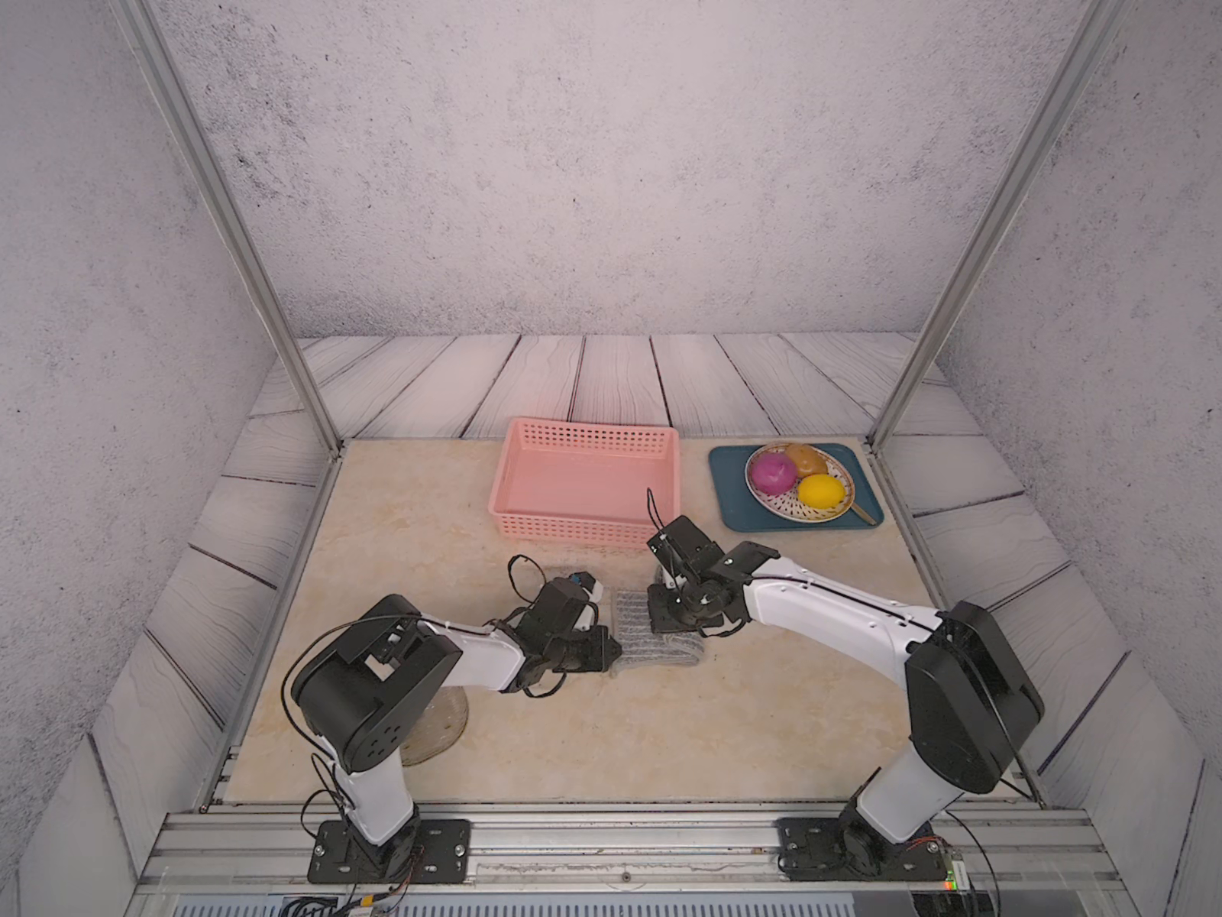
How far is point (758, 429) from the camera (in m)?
1.26
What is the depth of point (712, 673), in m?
0.91
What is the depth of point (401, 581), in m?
1.02
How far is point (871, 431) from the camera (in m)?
1.26
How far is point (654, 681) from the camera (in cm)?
89.8
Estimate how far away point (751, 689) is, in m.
0.89
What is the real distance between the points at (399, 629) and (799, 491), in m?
0.82
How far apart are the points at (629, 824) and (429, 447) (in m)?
0.81
